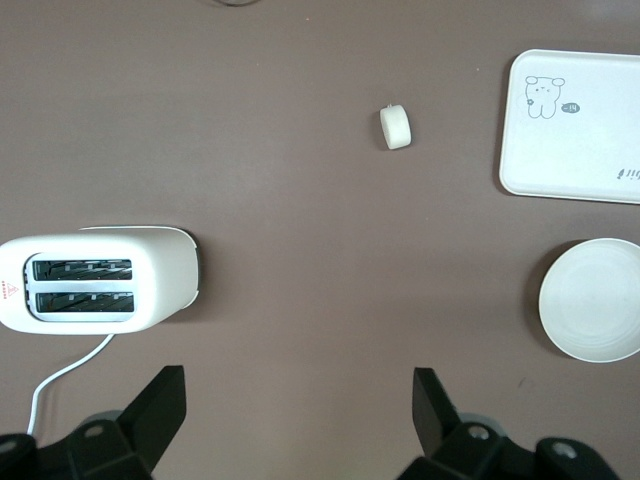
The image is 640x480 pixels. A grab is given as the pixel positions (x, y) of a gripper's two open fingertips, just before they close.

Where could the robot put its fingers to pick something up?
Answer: [[376, 134], [411, 124]]

